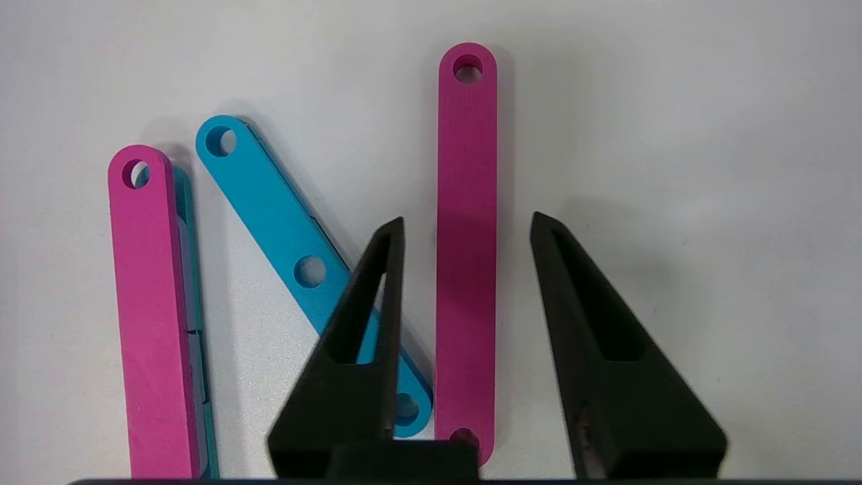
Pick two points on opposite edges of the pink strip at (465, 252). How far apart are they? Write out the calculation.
True size ≈ 1.7 cm
Edges: (437, 252), (496, 253)
Size in the image = √((496 − 437)² + (253 − 252)²) = 59 px
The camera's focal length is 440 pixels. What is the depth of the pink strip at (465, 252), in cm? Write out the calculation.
Depth = focal length × true size ÷ size in the image = 440 × 1.7 ÷ 59 = 12.7 cm
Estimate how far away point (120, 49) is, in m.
0.15
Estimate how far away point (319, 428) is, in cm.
6.9
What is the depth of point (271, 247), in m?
0.14
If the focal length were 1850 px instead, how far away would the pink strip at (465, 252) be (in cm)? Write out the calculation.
Depth = focal length × true size ÷ size in the image = 1850 × 1.7 ÷ 59 = 53.3 cm
